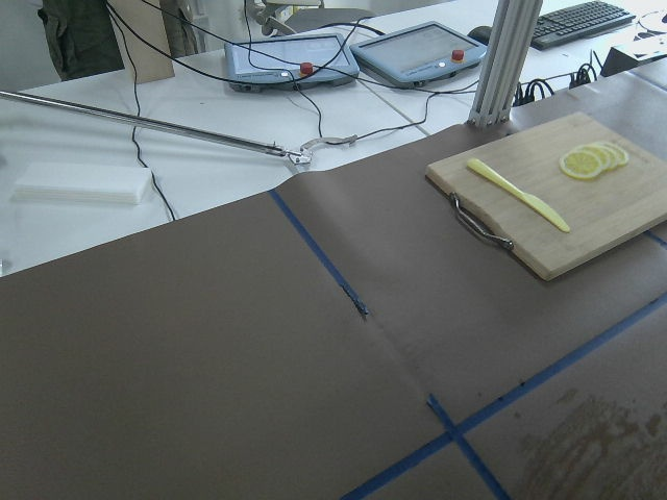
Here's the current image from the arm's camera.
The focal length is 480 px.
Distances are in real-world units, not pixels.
**Question:** Quick check: how far is the point at 174,230 from the point at 233,169? Reply in plain English.
**Answer:** roughly 299 millimeters

**Question:** Quick check: how far is the point at 101,180 from the point at 260,67? Reply in plain English.
**Answer:** roughly 464 millimeters

**Question:** Quick check: how far is the point at 257,44 from the point at 274,367? Reply in plain English.
**Answer:** roughly 938 millimeters

**Question:** Estimate how far from the lens the point at 489,227 is. Reply in plain English.
**Answer:** I'd say 629 millimeters.

**Question:** Which is further off, the point at 260,67 or the point at 274,367? Reply in plain English.
**Answer:** The point at 260,67 is further away.

**Question:** what depth is the point at 233,169 at
Reply in plain English.
**Answer:** Estimated at 888 millimeters.

